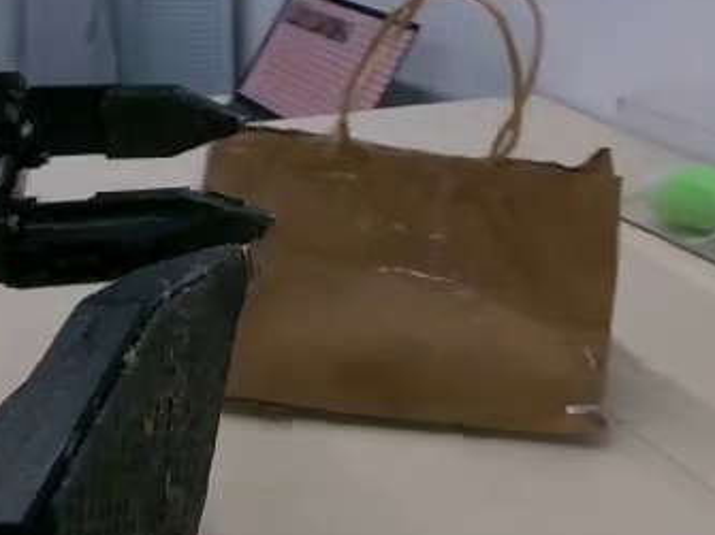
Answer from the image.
Let me know the depth of the spot at pixel (498, 254). Measure in centimetres. around 39.0 centimeters
I'd like the distance from the camera to the spot at pixel (210, 171). Measure in centimetres. around 39.8 centimeters
Which is the more faraway one, the spot at pixel (602, 120) or the spot at pixel (321, 212)? the spot at pixel (602, 120)
What's farther from the viewpoint: the spot at pixel (385, 182) or the spot at pixel (43, 391)? the spot at pixel (385, 182)
Say how far the spot at pixel (602, 120) is from the spot at pixel (43, 391). Measure in centimetres. around 86.4 centimeters
